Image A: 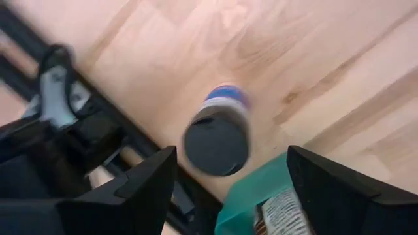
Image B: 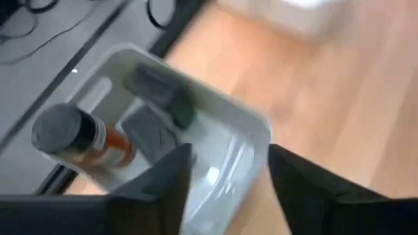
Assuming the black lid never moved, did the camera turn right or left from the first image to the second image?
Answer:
Right
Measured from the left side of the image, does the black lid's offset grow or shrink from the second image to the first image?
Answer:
Grow
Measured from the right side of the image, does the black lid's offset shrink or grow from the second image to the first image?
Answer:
Shrink
